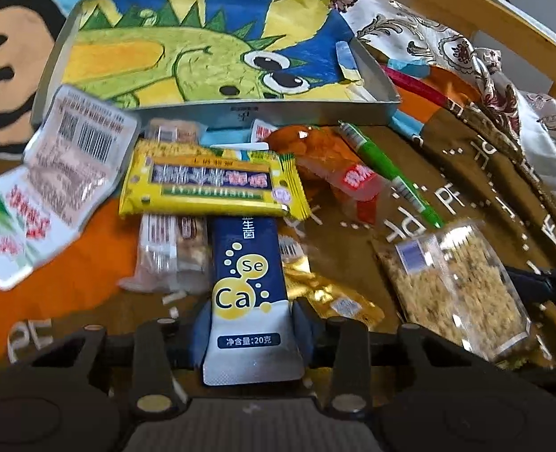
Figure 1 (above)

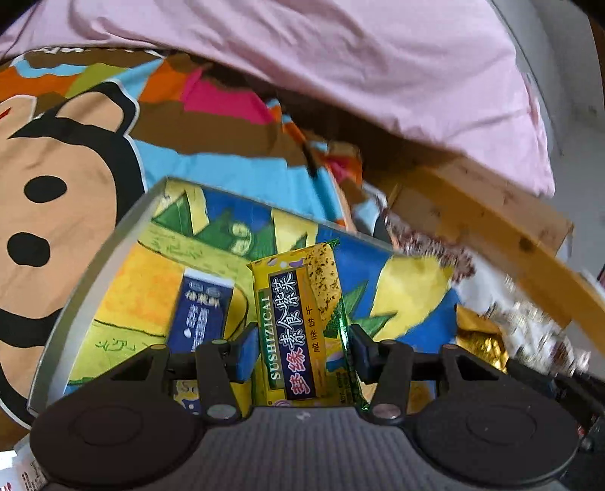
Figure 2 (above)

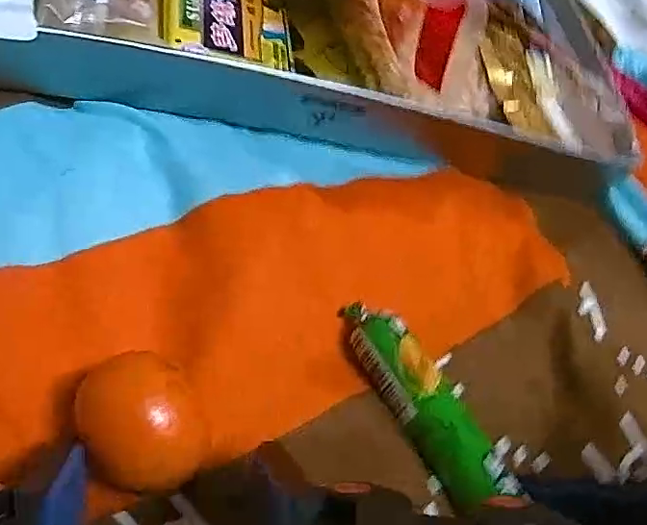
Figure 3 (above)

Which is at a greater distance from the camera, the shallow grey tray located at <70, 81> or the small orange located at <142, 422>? shallow grey tray
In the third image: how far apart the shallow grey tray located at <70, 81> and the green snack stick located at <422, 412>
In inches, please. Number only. 5.8
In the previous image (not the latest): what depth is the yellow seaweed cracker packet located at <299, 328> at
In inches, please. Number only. 5.6
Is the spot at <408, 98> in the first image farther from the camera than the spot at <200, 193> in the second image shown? Yes
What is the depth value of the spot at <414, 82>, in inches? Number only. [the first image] 13.4
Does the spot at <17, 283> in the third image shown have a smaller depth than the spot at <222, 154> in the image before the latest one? Yes
